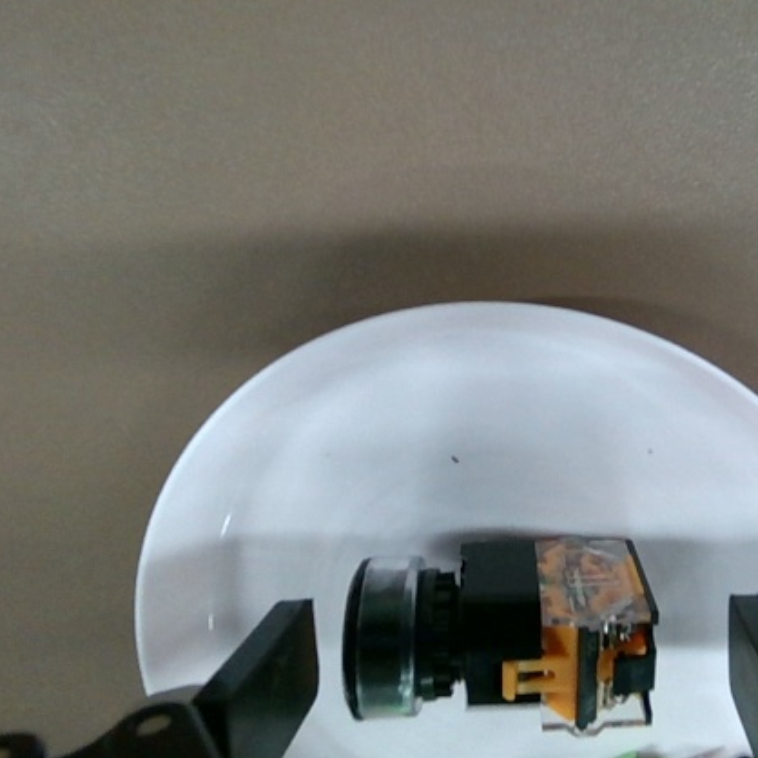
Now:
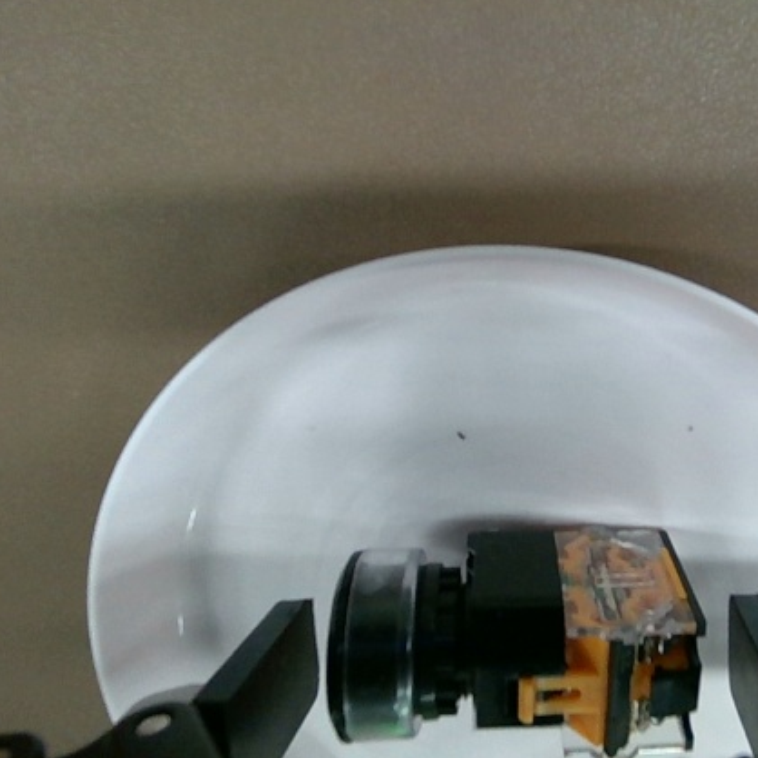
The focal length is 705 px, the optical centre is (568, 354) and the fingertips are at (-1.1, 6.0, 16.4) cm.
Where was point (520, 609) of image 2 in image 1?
[503, 604]
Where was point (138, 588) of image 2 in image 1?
[177, 593]
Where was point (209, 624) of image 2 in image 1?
[235, 622]
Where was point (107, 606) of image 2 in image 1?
[151, 609]
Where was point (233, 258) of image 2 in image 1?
[259, 312]
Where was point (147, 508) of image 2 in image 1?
[186, 525]
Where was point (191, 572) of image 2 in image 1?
[222, 578]
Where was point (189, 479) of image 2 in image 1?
[222, 500]
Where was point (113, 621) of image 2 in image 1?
[155, 621]
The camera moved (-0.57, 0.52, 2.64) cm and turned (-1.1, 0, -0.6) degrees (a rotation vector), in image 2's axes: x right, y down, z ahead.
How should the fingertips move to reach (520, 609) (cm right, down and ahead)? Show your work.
Match in image 1: (503, 604)
Lens distortion: small
Without the rotation = (503, 604) rotated by (1.1, 0, 0.6) degrees = (501, 588)
Parallax in y = 588 - 609 = -21 px
Pixels from centre = 588 - 354 = 234 px
Depth = (focal length * move down - pixels from centre * move ahead) / parallax = (705 * 0.52 - 234 * 2.64) / (-21) = (366.6 - 617.76) / (-21) = -251.16 / (-21) = 12.0 cm
Right of the camera = (x - centre x) * depth / focal length = (520 - 568) * 12.0 / 705 = -0.8 cm
Down from the camera = (y - centre y) * depth / focal length = (609 - 354) * 12.0 / 705 = 4.3 cm
Offset = (right, down, depth) - fingertips = (-0.8, 4.3, 12.0) - (-1.1, 6.0, 16.4) = (0.3, -1.7, -4.4) cm
Would closing now pinch that exact spot? no
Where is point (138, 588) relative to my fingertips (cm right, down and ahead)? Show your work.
Match in image 1: (177, 593)
Lens distortion: small
Without the rotation = (177, 593) rotated by (1.1, 0, 0.6) degrees = (177, 574)
Parallax in x = 177 - 138 = 39 px
Pixels from centre = 177 - 568 = -391 px
Depth = (focal length * move right - pixels from centre * move ahead) / parallax = (705 * (-0.57) - (-391) * 2.64) / 39 = (-401.85 - (-1032.24)) / 39 = 630.39 / 39 = 16.2 cm
Right of the camera = (x - centre x) * depth / focal length = (138 - 568) * 16.2 / 705 = -9.9 cm
Down from the camera = (y - centre y) * depth / focal length = (588 - 354) * 16.2 / 705 = 5.4 cm
Offset = (right, down, depth) - fingertips = (-9.9, 5.4, 16.2) - (-1.1, 6.0, 16.4) = (-8.8, -0.6, -0.2) cm
Would closing now pinch that exact spot? no
